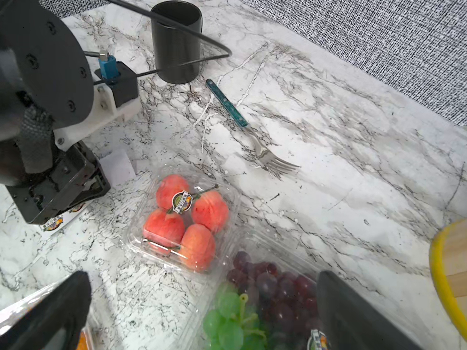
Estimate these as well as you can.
| lateral move to align with the grape box near (260, 315) | Right 4.3 cm. |
| the grape box near (260, 315) height off gripper centerline, wrist view | Down 10.4 cm. |
| forward gap from the fingertips along the gripper's axis to the grape box near (260, 315) | 5.3 cm. |
